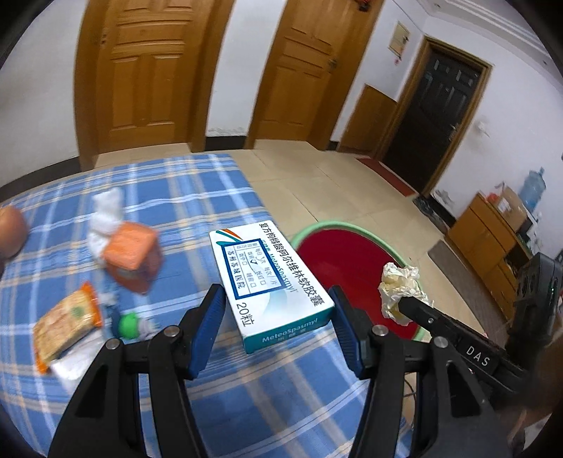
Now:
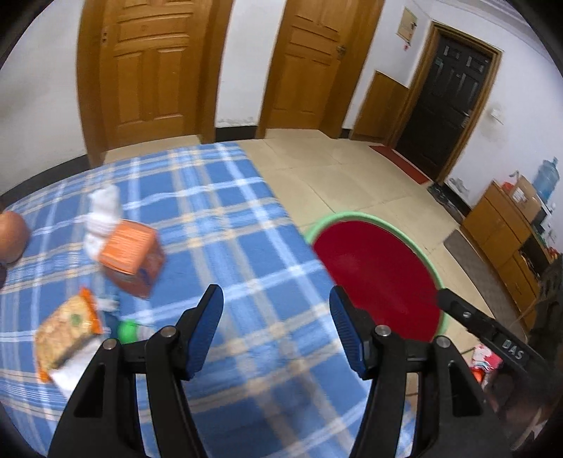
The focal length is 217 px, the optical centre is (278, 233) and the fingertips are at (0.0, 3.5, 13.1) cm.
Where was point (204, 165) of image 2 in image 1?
[199, 174]
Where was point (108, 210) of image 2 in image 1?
[111, 212]
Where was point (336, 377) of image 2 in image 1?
[319, 368]
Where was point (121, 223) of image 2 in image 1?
[124, 224]
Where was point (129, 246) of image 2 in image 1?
[132, 246]
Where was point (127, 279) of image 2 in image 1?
[128, 276]
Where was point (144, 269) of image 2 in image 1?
[144, 267]
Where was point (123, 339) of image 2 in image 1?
[125, 332]
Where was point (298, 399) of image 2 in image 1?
[285, 388]
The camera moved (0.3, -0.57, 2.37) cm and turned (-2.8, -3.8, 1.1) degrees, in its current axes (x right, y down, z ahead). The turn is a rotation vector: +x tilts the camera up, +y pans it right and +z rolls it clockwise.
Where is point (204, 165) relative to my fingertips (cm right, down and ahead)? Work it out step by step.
Same point in image 1: (199, 174)
Lens distortion: small
Without the rotation = (199, 174) rotated by (2.8, 3.8, -1.1) degrees = (213, 165)
Parallax in x = 213 - 204 = 9 px, too small to triangulate
Depth ≈ 30.6 cm
Right of the camera ≈ -11.3 cm
Down from the camera ≈ -10.4 cm
Offset = (right, down, depth) - fingertips = (-11.3, -10.4, 30.6) - (0.0, 3.5, 13.1) = (-11.3, -13.9, 17.5) cm
Between the fingers? no
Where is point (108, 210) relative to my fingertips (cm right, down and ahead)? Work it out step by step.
Same point in image 1: (111, 212)
Lens distortion: too large to triangulate
Depth ≈ 15.4 cm
Right of the camera ≈ -15.9 cm
Down from the camera ≈ -2.1 cm
Offset = (right, down, depth) - fingertips = (-15.9, -2.1, 15.4) - (0.0, 3.5, 13.1) = (-15.9, -5.6, 2.3) cm
Between the fingers? no
